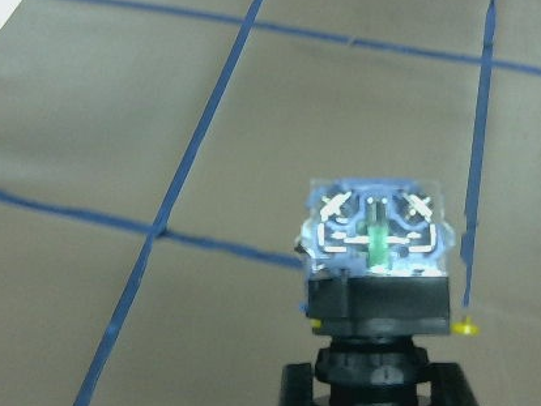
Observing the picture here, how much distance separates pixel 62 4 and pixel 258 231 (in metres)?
0.350

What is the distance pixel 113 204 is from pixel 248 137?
0.126m

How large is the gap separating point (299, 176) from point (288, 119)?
2.52 inches

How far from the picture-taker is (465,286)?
1.447 feet

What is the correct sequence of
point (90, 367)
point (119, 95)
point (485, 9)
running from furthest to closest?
1. point (485, 9)
2. point (119, 95)
3. point (90, 367)

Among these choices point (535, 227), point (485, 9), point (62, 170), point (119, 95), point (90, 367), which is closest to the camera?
point (90, 367)

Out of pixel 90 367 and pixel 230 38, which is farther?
pixel 230 38

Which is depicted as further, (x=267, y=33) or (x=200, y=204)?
(x=267, y=33)

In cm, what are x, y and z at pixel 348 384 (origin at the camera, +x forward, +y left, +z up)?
(13.9, -1.8, -4.1)

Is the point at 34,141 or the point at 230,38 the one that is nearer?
the point at 34,141

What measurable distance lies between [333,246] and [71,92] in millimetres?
487

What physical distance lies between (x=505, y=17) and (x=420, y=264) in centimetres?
54.3

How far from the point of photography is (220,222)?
1.594 feet

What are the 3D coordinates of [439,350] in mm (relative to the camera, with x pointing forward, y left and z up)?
(417, -118, -103)

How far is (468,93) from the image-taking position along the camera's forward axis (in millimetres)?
546

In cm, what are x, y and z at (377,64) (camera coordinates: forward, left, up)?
(57.2, -10.2, 13.3)

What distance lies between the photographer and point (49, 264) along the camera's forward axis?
0.475 metres

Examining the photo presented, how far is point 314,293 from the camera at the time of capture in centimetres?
14.2

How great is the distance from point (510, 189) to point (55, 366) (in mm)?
368

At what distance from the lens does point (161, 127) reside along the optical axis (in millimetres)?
544

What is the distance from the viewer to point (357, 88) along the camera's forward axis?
1.826 feet

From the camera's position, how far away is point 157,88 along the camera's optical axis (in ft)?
1.871

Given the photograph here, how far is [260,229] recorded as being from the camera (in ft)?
1.574
